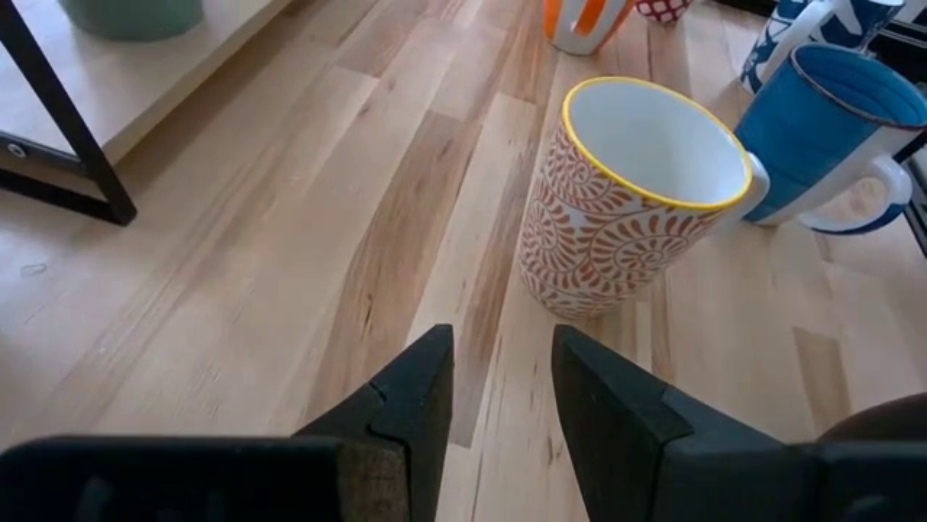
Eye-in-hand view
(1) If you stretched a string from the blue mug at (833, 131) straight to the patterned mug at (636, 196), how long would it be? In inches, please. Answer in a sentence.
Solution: In the real scene, the blue mug at (833, 131) and the patterned mug at (636, 196) are separated by 7.2 in, point to point.
